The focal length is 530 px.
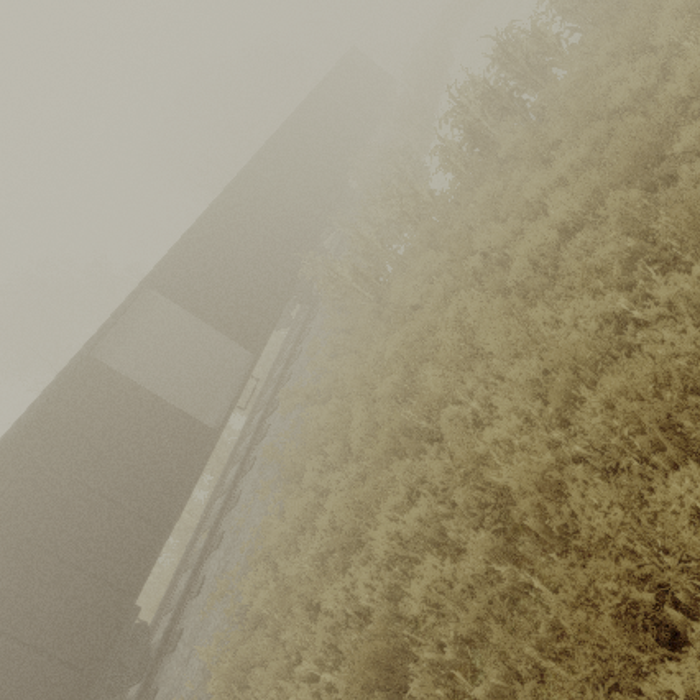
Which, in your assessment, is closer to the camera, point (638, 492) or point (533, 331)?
point (638, 492)

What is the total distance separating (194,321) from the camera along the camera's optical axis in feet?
59.0

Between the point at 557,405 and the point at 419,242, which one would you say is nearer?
the point at 557,405

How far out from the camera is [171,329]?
17210 mm

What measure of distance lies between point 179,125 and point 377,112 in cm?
3025

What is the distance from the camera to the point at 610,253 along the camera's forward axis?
6.03 metres

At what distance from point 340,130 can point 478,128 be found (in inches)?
604

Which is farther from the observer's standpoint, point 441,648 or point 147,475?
point 147,475

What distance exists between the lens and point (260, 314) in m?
15.2

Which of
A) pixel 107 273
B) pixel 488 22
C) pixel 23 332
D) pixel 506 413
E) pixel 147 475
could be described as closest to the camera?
pixel 506 413

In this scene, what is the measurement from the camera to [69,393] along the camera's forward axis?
10.6 meters

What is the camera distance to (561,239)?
24.8ft

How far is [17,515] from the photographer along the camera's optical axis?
890 centimetres

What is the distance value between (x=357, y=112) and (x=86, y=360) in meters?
21.7

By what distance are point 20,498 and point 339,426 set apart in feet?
19.4

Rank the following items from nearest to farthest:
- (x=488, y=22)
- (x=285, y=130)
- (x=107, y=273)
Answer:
(x=285, y=130), (x=488, y=22), (x=107, y=273)

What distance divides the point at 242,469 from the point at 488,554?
9028 millimetres

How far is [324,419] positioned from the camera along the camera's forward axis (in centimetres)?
1075

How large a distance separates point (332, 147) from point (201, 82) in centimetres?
3199

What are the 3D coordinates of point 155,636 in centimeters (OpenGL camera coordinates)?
(-434, -632, -1136)

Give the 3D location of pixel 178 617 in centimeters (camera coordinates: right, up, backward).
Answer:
(-348, -535, -1037)

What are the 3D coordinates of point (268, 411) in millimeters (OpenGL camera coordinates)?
(-2315, -1694, -14465)
